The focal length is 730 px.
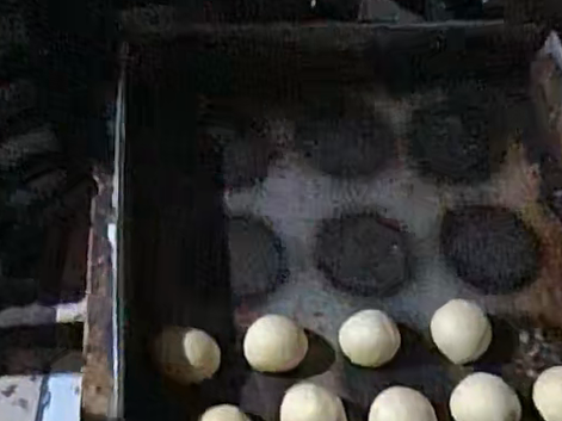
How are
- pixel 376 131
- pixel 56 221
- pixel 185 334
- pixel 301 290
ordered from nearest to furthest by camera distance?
pixel 185 334 → pixel 301 290 → pixel 376 131 → pixel 56 221

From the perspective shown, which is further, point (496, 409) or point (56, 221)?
point (56, 221)

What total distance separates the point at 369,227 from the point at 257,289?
0.392 feet

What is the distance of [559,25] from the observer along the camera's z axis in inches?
28.44

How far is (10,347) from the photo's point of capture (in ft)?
5.346

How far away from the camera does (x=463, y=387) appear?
57.0cm

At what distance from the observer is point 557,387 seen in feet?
1.901

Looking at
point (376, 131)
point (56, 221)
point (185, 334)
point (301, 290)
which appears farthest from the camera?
point (56, 221)

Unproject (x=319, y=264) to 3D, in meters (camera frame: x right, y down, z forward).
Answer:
(0.034, 0.048, 0.650)

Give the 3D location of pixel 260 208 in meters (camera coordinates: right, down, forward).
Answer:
(-0.019, -0.002, 0.671)

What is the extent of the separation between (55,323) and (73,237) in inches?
11.13

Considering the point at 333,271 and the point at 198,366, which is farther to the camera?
the point at 333,271

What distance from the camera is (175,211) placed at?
0.663 meters

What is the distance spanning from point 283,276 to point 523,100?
302mm

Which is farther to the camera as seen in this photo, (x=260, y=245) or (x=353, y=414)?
(x=260, y=245)

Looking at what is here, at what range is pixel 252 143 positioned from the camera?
696 mm

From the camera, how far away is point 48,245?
1.459 meters

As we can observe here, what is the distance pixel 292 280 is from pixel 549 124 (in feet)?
0.986

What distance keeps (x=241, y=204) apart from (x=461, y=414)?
10.25 inches

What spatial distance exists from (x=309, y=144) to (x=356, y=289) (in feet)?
0.495

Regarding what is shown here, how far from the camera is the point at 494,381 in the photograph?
0.571m

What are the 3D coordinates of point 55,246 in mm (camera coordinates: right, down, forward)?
(-456, 72, 1464)

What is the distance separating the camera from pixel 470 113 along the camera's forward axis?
0.733m
